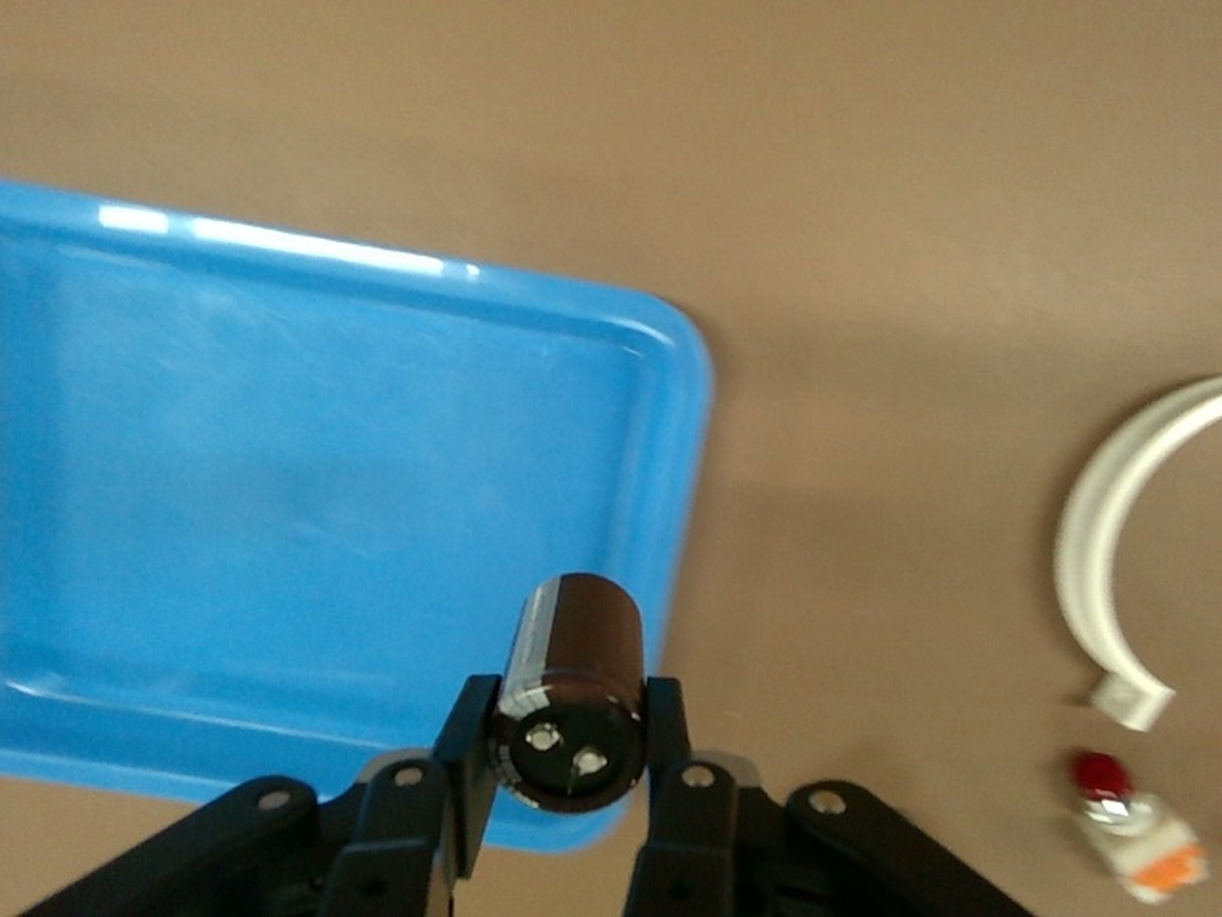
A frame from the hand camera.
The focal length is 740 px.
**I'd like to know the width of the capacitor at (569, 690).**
2.8 centimetres

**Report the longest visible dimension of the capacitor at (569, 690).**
5.0 centimetres

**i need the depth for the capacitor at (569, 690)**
13.4 centimetres

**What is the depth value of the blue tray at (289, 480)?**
33.6 centimetres

